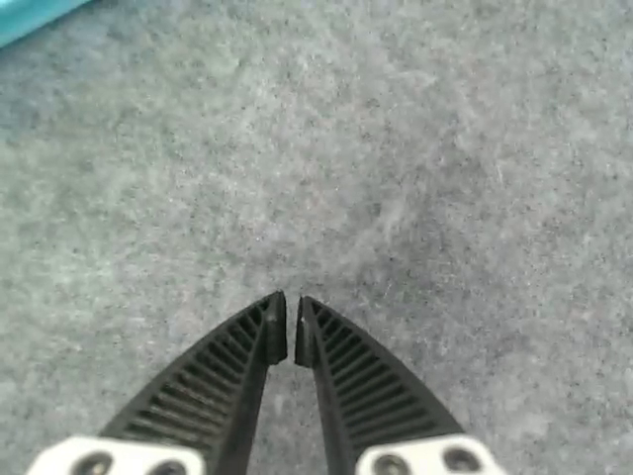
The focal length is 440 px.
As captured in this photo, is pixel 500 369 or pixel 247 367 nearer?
pixel 247 367

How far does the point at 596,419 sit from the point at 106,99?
0.21m

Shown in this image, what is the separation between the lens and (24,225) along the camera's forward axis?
0.13m

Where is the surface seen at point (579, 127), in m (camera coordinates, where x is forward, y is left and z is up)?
(0.199, -0.112, 0.049)

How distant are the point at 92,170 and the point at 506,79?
0.17 m

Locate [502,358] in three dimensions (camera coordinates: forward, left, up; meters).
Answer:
(0.168, -0.066, -0.045)

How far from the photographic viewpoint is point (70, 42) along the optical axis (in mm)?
143

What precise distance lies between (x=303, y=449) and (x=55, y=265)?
0.09 metres

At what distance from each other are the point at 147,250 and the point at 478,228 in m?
0.12

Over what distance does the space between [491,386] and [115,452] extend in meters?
0.14

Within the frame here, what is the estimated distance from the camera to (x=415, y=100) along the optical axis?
0.581ft

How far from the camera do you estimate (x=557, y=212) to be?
0.19 m

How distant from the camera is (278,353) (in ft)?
0.39

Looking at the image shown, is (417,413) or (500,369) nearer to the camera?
(417,413)

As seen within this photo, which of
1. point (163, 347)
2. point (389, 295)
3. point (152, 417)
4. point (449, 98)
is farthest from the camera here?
point (449, 98)

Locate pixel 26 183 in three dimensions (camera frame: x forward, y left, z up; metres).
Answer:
(0.132, 0.089, 0.016)

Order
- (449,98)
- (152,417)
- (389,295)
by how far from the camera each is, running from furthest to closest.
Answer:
(449,98), (389,295), (152,417)

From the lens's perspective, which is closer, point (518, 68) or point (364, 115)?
point (364, 115)

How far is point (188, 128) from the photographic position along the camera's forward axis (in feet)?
0.49

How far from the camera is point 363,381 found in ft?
0.32

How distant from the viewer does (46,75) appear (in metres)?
0.14

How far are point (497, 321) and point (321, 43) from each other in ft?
0.41

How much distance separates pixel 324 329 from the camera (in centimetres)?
11.6
